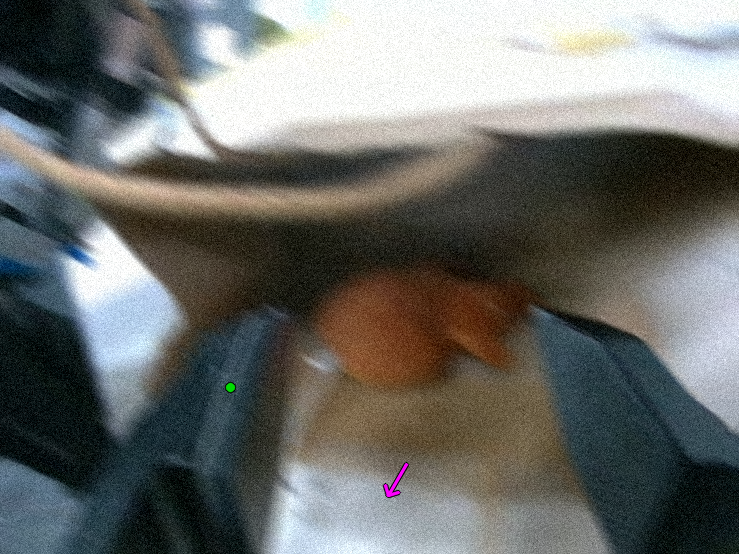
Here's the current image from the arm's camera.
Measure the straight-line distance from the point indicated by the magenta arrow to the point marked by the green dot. 0.122 m or so.
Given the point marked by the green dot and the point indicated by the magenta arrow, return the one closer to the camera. Closer: the point marked by the green dot
